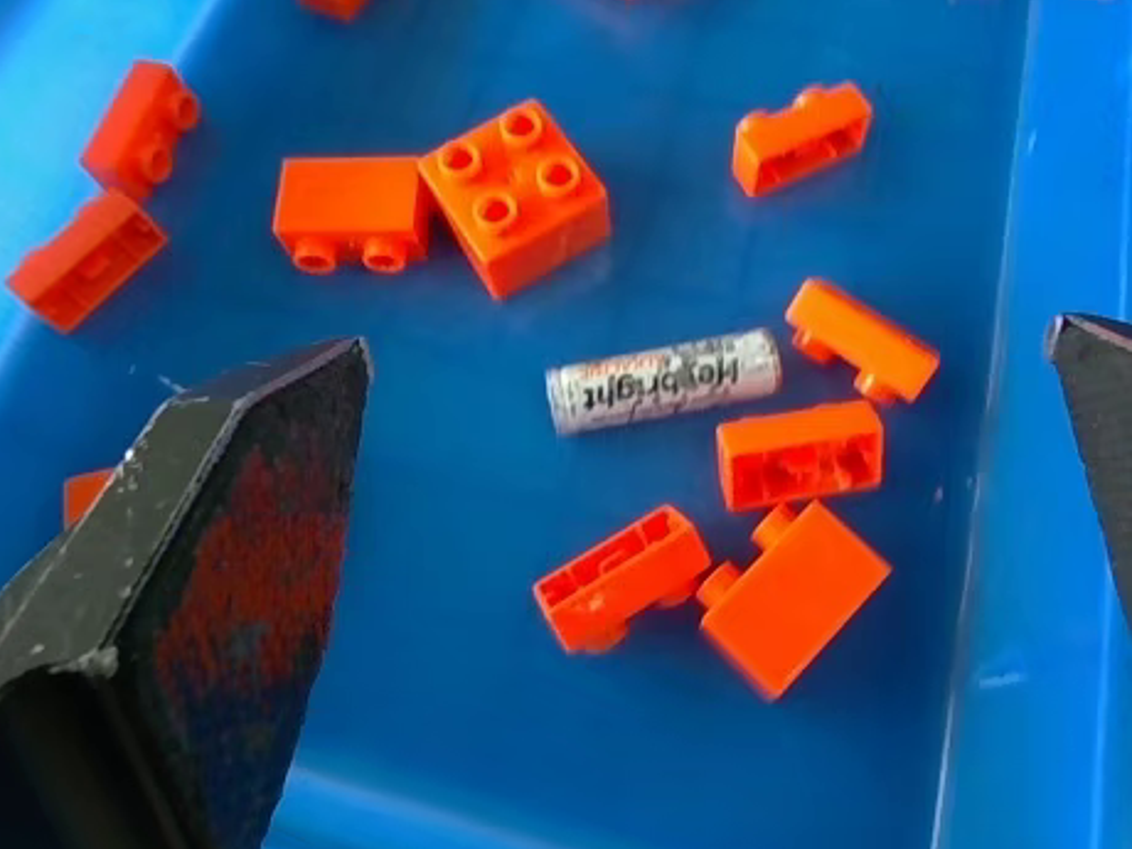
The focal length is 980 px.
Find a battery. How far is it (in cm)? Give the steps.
Position in the image: (682, 377)
Edges: (550, 404), (779, 358)
Span in the image = √((779 - 550)² + (404 - 358)²) = 234 px
Actual span ≈ 4.5 cm
Depth = focal length · actual span / span in the image = 980 · 4.5 / 234 = 18.8 cm
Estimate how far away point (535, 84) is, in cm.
23.2
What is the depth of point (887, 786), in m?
0.160
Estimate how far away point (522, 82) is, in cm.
23.2
